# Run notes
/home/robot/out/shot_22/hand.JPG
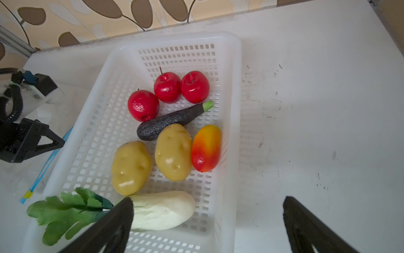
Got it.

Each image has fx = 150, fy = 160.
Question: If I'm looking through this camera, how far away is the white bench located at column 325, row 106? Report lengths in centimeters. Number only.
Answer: 27.3

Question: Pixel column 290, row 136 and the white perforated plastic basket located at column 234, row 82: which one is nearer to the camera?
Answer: white perforated plastic basket located at column 234, row 82

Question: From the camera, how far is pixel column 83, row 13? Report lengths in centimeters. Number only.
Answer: 49.4

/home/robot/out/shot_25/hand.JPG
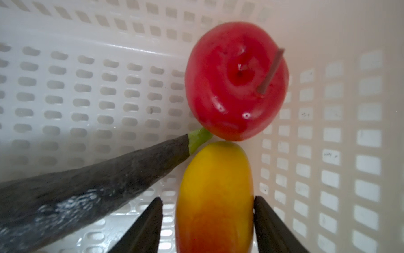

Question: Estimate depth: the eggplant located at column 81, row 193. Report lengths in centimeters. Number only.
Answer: 8.0

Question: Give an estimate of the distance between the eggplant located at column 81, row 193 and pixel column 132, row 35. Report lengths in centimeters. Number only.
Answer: 9.3

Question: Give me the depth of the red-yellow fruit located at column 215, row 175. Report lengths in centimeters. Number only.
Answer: 8.0

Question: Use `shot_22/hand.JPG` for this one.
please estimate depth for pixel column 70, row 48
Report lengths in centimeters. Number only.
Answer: 56.1

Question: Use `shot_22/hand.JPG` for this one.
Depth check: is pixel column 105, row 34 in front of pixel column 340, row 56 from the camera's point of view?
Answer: No

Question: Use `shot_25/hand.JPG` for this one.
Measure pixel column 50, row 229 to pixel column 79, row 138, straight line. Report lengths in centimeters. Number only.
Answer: 5.2

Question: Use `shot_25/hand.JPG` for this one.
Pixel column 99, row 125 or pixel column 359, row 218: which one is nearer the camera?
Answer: pixel column 359, row 218

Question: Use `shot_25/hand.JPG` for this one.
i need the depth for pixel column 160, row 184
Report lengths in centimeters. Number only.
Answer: 11.9

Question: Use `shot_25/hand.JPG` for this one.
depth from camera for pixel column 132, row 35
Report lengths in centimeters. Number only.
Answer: 10.1

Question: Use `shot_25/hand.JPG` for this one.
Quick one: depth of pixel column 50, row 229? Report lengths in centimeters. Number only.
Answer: 7.7

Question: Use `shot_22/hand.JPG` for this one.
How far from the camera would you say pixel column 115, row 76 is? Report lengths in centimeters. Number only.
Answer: 30.6

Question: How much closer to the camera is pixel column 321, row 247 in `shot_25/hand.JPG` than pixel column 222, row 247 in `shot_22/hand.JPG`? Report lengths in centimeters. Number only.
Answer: 7.5

